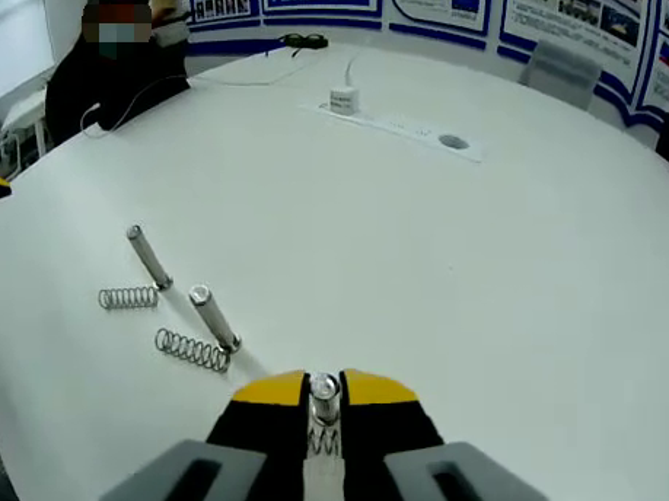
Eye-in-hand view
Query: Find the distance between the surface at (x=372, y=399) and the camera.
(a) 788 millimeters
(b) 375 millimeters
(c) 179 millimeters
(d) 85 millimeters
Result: (d)
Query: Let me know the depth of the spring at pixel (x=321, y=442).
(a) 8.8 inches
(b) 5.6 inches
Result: (b)
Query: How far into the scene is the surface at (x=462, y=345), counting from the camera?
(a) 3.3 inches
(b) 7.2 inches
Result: (b)
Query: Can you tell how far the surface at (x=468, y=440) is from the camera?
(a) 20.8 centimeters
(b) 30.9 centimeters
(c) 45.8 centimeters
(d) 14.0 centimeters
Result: (d)
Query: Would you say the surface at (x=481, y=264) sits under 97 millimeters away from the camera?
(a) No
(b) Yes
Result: (a)
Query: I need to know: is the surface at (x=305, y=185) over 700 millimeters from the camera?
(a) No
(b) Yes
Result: (a)
